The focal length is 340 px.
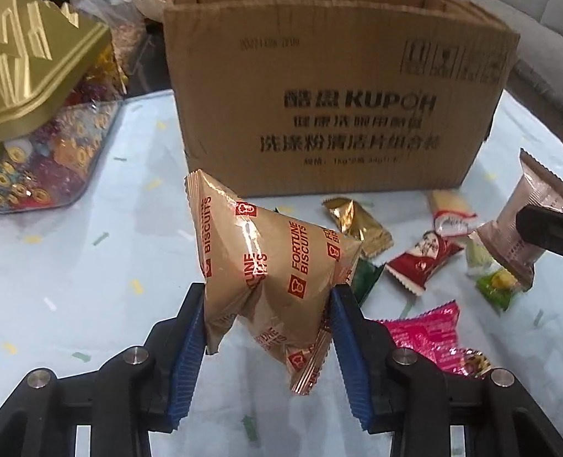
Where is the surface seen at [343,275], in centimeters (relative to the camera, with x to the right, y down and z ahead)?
(2.4, 1.8, 12.9)

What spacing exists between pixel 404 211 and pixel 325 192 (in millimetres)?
66

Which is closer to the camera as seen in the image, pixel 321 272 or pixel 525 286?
pixel 321 272

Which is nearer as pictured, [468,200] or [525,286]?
[525,286]

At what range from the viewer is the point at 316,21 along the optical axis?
0.512 ft

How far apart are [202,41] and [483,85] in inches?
7.34

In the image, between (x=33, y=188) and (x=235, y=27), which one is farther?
(x=33, y=188)

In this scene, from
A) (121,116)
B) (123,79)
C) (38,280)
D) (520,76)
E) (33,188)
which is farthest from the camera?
(520,76)

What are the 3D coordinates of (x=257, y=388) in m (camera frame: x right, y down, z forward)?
(-0.012, 0.089, 0.174)

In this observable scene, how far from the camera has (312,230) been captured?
0.399 ft

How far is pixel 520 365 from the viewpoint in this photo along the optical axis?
172 mm

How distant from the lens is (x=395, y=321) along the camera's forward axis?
0.19 meters

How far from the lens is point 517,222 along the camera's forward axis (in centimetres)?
14.1

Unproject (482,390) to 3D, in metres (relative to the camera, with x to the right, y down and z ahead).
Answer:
(0.050, 0.041, 0.066)

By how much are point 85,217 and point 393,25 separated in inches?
10.50

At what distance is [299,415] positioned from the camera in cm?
16.4

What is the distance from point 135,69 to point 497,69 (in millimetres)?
478

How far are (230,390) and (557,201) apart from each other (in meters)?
0.20

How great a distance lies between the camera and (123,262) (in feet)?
0.73

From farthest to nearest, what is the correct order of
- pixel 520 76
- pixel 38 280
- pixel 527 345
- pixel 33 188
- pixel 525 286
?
1. pixel 520 76
2. pixel 33 188
3. pixel 38 280
4. pixel 527 345
5. pixel 525 286

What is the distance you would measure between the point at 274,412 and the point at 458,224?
18.7 centimetres

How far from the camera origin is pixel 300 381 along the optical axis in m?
0.12

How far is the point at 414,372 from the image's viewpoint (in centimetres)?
7.2
